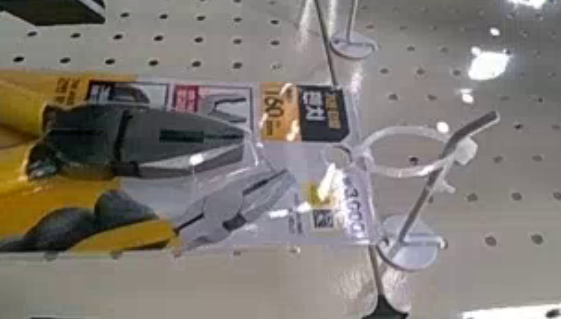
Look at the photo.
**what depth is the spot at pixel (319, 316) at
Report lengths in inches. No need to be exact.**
7

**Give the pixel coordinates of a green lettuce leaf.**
not found

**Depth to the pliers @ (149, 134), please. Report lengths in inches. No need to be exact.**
5

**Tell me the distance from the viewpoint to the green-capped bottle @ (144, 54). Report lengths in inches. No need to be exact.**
not visible

